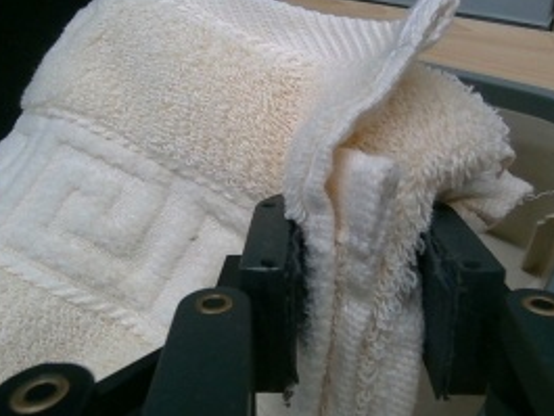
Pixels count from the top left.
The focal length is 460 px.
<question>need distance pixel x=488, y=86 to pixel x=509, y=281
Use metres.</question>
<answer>0.090 metres</answer>
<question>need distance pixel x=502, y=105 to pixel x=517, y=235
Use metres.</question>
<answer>0.067 metres</answer>
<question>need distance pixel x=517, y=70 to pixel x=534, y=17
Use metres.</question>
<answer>1.099 metres</answer>
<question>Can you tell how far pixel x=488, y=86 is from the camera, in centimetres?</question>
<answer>17.9 centimetres</answer>
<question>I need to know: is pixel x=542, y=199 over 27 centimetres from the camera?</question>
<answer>no</answer>
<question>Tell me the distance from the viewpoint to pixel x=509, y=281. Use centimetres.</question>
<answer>20.4 centimetres</answer>
